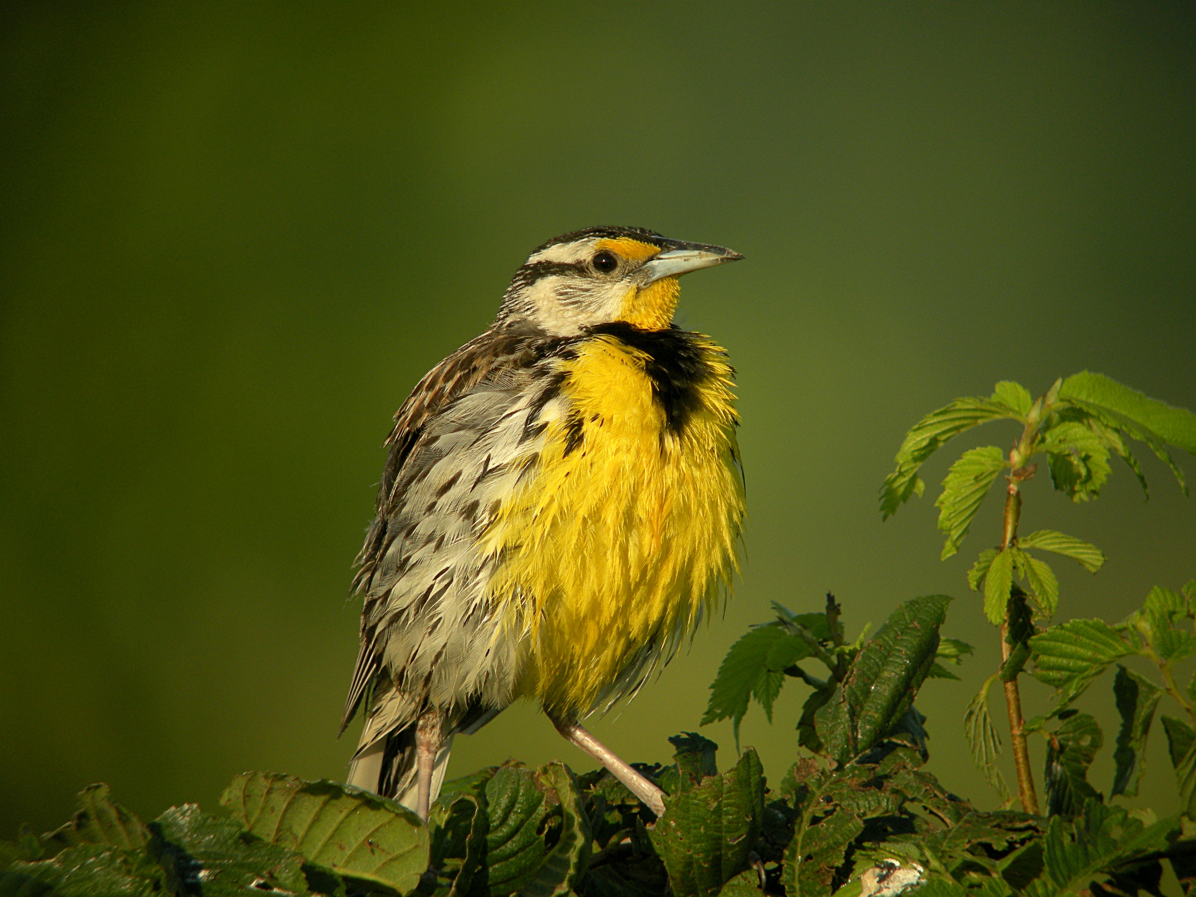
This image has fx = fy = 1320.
Q: how much deeper in the frame is the surface at [648, 384] than the surface at [1069, 676]
Round it.
A: 0.14 m.
Q: What's the z-distance of the surface at [1079, 473] from the camera? Round it.
A: 0.28 m.
Q: Determine whether the surface at [459, 545] is positioned farther from the camera than the green leaf at [883, 678].
A: Yes.
Q: If I drew a straight line from the surface at [1069, 676] to the green leaf at [883, 678], how long would it be? Round it.
A: 0.04 m.
